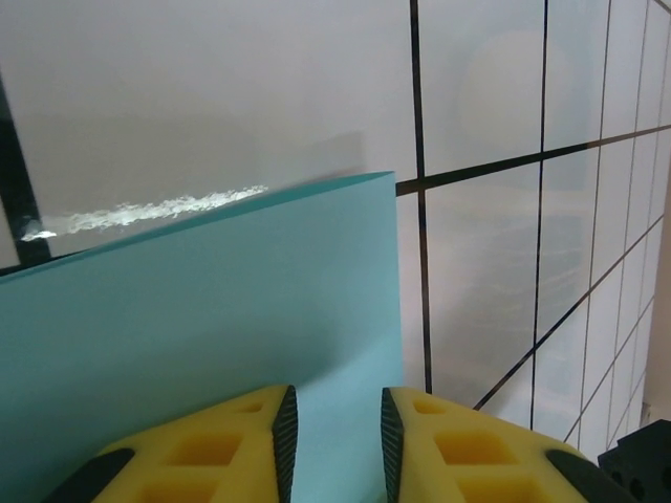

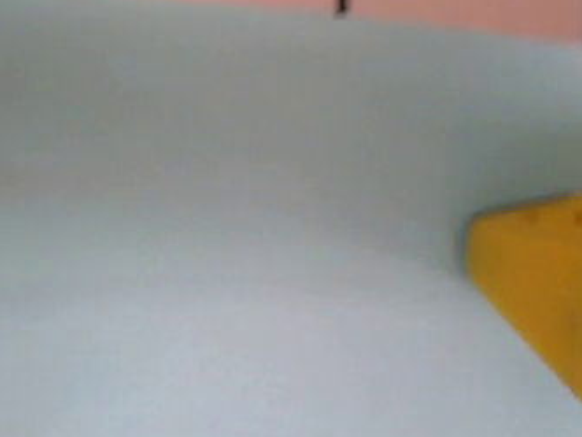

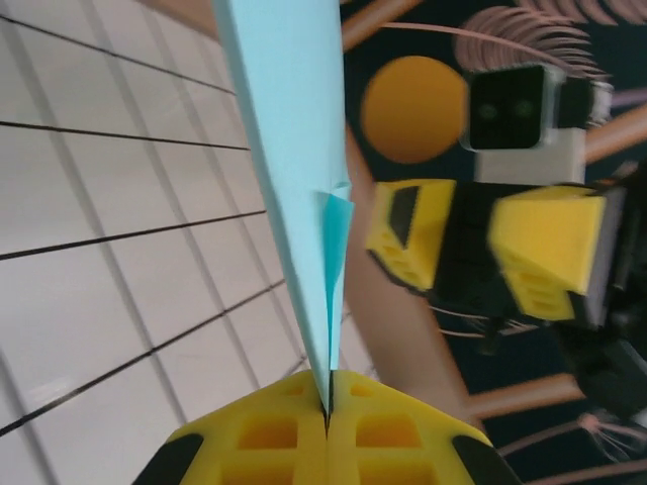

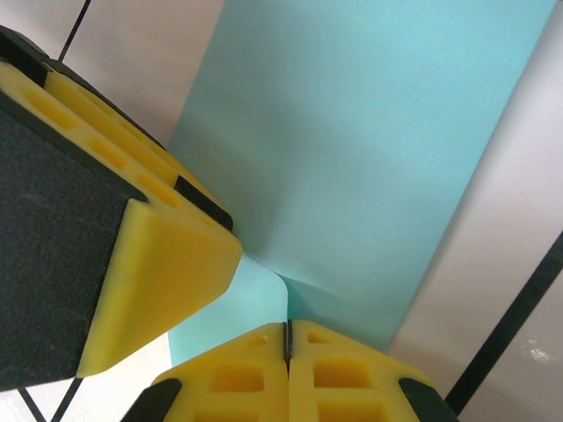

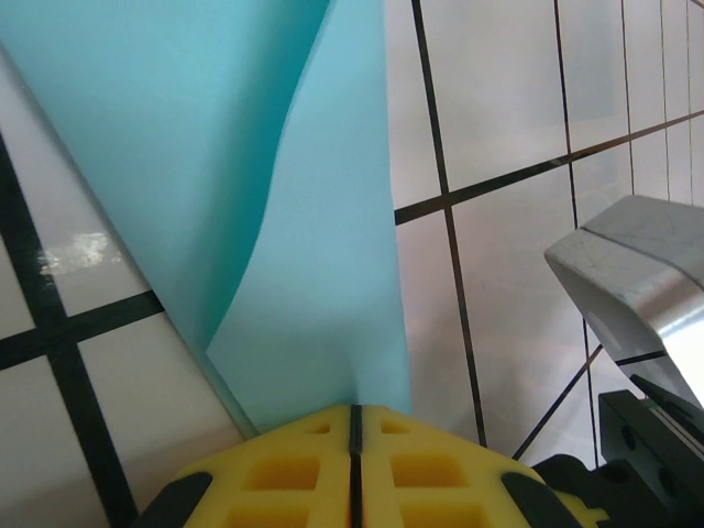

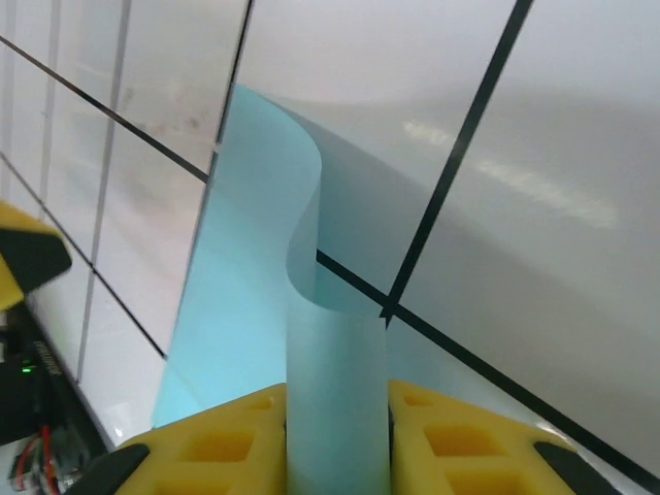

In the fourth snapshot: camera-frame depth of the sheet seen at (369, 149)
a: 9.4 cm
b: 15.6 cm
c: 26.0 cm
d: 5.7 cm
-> a
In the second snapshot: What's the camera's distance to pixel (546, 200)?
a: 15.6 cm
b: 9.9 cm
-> a
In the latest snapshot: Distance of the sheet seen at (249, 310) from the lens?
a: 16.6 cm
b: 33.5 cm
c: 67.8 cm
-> a
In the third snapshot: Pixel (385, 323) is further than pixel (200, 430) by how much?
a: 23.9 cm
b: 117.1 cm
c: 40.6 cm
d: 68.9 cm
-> d
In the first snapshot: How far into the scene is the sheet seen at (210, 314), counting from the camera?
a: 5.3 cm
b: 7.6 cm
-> b
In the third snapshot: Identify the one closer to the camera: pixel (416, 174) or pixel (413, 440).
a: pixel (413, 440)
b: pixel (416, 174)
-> a
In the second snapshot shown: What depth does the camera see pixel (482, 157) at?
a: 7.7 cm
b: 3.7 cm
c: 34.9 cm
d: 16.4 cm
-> d
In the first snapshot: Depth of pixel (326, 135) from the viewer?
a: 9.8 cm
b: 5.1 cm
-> a
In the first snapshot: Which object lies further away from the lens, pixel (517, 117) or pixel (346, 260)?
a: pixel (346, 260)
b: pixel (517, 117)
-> b
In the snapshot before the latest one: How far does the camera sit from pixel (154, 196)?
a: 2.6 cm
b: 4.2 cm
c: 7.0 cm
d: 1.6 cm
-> c
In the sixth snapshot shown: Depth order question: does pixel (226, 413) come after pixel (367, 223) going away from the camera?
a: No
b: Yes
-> a
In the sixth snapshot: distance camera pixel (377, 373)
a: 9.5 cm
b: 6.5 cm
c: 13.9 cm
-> b
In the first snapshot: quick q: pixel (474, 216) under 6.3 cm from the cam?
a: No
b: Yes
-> a
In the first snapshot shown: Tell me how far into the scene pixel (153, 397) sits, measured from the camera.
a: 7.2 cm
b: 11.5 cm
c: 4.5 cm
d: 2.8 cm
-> a
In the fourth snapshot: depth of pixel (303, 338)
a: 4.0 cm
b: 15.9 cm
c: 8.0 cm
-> c
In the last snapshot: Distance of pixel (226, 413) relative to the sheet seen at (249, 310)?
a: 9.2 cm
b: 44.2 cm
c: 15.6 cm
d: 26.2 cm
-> a
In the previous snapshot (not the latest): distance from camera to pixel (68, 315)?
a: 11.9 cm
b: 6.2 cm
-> b
